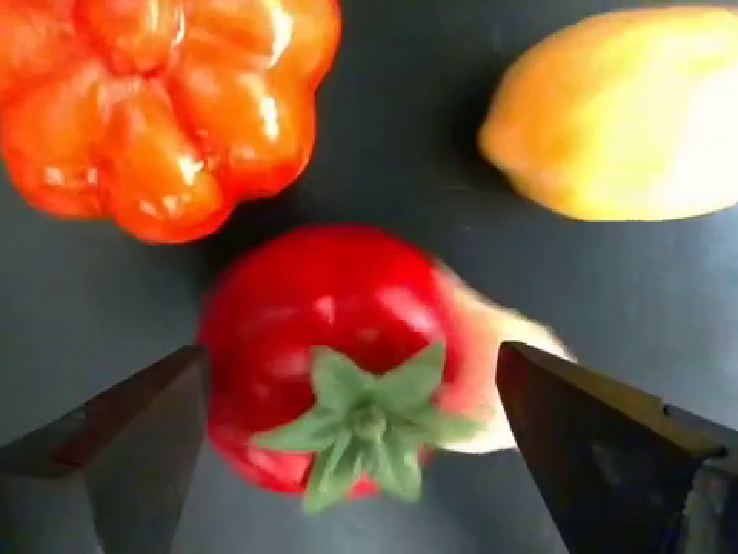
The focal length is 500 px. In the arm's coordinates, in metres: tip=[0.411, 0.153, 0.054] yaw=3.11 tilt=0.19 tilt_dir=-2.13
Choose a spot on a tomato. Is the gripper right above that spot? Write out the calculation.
Tomato: pixel (337, 354)
Spot straight below the gripper: (364, 362)
Gap right in the picture ≈ -0.007 m
Gap up in the picture ≈ 0.005 m
Picture right, in the arm's axes = (cos(yaw), sin(yaw)) = (cos(3.11), sin(3.11)) = (-1.000, 0.032)
Picture up, in the arm's axes = (-sin(yaw), cos(yaw)) = (-0.032, -1.000)
Move = gap right · picture right + gap up · picture up = -0.007 · (-1.000, 0.032) + 0.005 · (-0.032, -1.000) = (0.007, -0.005) m
New position = tip + move = (0.411, 0.153) + (0.007, -0.005) = (0.418, 0.148) m
Distance to move = √(0.007² + (-0.005)²) = 0.009 m
Lined up (within 0.02 m)? 0.009 < 0.02, so yes
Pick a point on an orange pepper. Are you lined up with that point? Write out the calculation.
Orange pepper: pixel (146, 100)
Spot straight below the gripper: (364, 362)
Gap right in the picture ≈ -0.042 m
Gap up in the picture ≈ 0.054 m
Picture right, in the arm's axes = (cos(yaw), sin(yaw)) = (cos(3.11), sin(3.11)) = (-1.000, 0.032)
Picture up, in the arm's axes = (-sin(yaw), cos(yaw)) = (-0.032, -1.000)
Move = gap right · picture right + gap up · picture up = -0.042 · (-1.000, 0.032) + 0.054 · (-0.032, -1.000) = (0.040, -0.055) m
New position = tip + move = (0.411, 0.153) + (0.040, -0.055) = (0.451, 0.098) m
Distance to move = √(0.040² + (-0.055)²) = 0.068 m
Lined up (within 0.02 m)? 0.068 ≥ 0.02, so no
